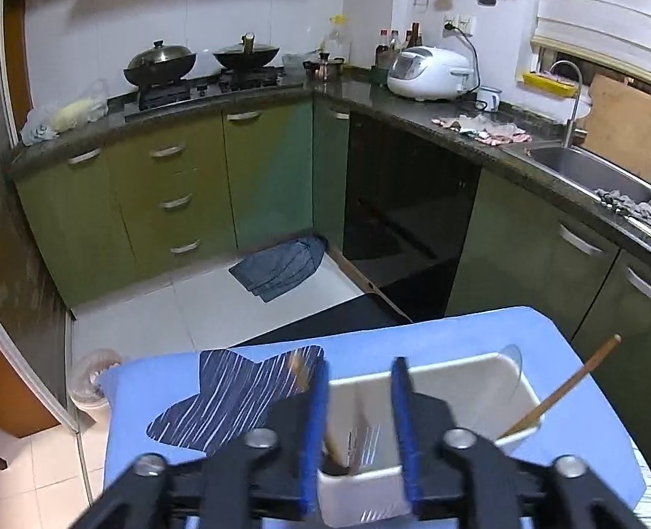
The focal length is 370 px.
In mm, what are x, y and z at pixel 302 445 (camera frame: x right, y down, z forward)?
(-6, 42, 78)

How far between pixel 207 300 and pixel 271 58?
112.1cm

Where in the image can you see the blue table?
(592,435)

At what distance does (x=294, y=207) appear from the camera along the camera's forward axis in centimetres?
173.7

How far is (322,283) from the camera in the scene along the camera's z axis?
1.66 meters

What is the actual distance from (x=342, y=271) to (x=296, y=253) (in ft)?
0.84

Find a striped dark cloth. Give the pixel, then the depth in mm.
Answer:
(238, 395), 376 mm

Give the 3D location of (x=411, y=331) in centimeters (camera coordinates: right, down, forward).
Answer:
(10.8, 8.5, 45.0)

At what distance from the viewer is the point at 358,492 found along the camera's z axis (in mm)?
179

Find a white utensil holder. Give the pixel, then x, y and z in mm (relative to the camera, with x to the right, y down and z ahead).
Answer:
(477, 397), at (106, 94, 230)

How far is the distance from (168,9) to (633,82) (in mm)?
1987

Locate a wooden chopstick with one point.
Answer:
[563,391]

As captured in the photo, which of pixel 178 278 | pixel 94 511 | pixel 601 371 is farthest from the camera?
pixel 178 278

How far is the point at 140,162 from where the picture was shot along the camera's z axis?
4.026 ft

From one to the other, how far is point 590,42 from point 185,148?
157.9cm

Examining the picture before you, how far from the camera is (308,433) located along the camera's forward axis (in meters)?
0.08

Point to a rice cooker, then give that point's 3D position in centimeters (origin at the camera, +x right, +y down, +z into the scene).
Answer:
(431,72), at (36.9, -70.5, 116.0)

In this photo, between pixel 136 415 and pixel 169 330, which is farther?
pixel 169 330

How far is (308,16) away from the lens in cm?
170.1

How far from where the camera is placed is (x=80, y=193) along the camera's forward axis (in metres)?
1.15

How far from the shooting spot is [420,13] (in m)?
1.41

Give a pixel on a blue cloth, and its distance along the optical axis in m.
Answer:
(280, 268), 1.714 m

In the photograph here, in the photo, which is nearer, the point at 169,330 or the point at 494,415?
the point at 494,415
